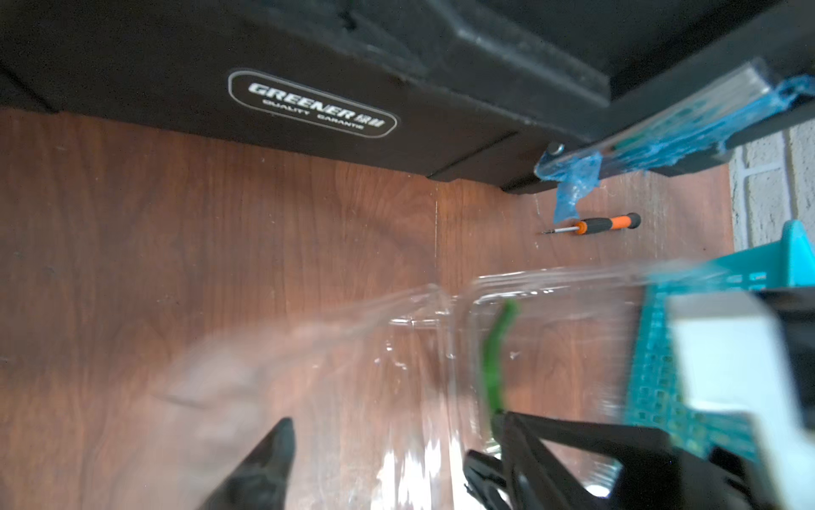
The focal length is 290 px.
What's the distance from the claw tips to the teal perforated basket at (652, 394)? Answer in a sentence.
That's about 28.9 cm.
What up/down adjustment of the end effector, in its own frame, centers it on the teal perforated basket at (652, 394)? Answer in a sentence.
It's 13.3 cm down.
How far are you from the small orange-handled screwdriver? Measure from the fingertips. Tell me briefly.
Estimated at 25.2 cm.
